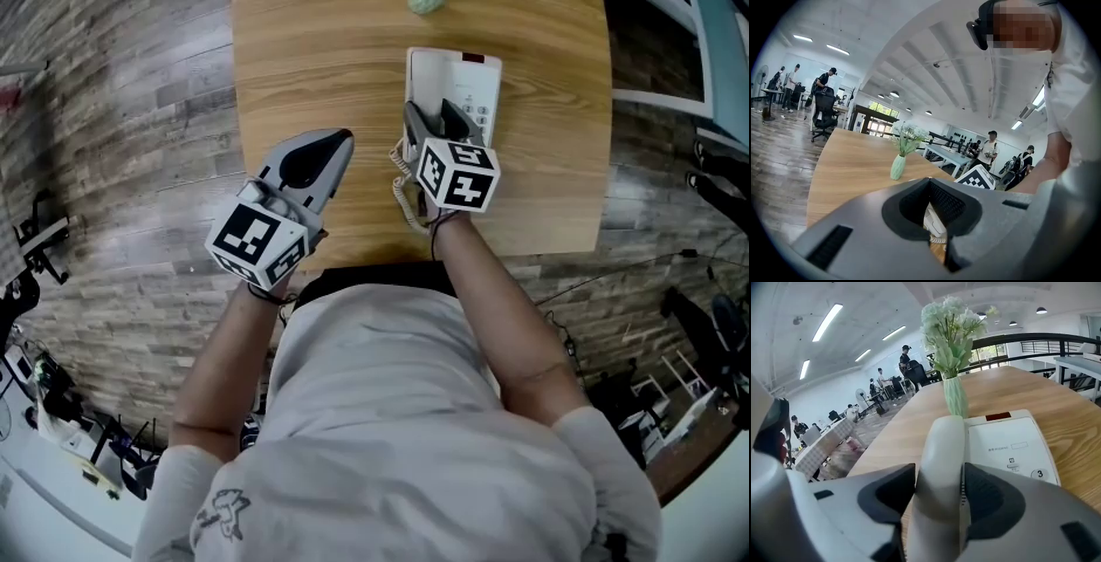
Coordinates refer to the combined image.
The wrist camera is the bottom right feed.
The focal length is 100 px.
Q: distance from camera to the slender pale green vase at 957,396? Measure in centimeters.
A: The depth is 22.0cm.
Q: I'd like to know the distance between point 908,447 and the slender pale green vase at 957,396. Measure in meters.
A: Somewhere around 0.187m.
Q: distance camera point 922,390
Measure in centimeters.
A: 80.4cm, roughly.
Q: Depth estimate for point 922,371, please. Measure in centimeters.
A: Looks like 185.9cm.
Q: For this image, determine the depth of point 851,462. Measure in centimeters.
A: 179.2cm or so.
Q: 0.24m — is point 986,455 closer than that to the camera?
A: Yep
